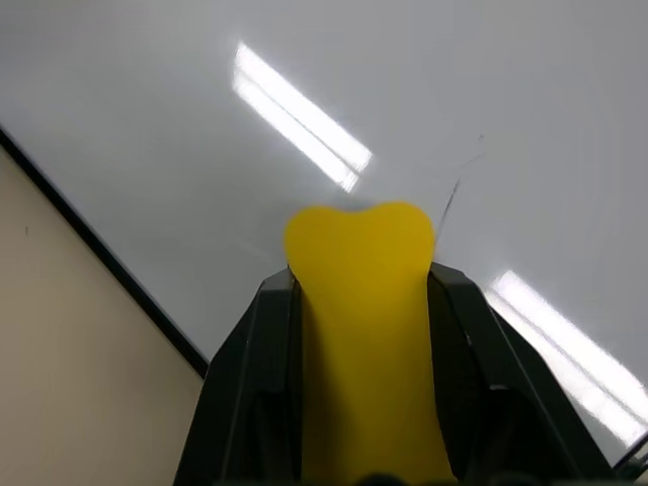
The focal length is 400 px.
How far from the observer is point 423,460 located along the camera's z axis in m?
0.078

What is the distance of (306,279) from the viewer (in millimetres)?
88

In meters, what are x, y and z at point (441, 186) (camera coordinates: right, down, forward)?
(0.035, -0.016, 0.114)

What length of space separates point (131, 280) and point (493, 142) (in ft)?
0.369

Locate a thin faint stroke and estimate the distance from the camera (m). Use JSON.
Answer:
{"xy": [455, 188], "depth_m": 0.113}

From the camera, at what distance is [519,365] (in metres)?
0.064

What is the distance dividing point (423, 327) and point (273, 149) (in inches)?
2.77

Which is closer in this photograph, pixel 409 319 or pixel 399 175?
pixel 409 319

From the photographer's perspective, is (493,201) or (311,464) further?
(493,201)

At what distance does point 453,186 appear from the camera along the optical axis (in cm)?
11.3

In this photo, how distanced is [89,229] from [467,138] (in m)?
0.117

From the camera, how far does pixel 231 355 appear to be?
67 mm

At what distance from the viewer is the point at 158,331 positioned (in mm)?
116

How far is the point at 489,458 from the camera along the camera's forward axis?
66 mm

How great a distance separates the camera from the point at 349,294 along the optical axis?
0.086 metres

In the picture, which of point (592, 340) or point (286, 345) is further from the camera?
point (592, 340)

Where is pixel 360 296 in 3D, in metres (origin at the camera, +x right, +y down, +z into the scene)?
(0.009, 0.012, 0.086)
